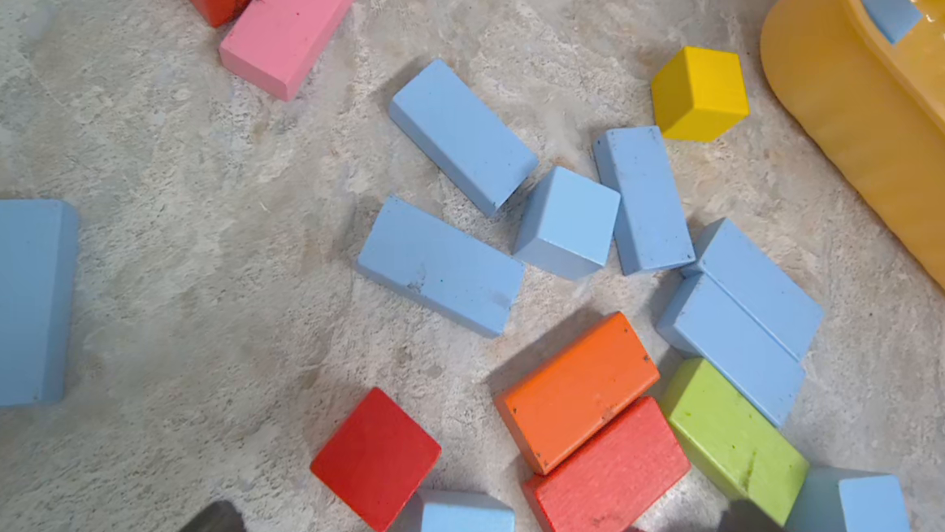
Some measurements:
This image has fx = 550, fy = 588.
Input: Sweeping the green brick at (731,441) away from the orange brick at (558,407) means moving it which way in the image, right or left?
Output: right
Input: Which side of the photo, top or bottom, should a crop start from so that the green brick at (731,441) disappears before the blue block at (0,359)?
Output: bottom
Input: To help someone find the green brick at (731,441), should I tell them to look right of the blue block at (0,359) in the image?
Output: yes
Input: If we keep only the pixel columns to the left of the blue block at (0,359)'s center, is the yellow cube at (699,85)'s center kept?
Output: no
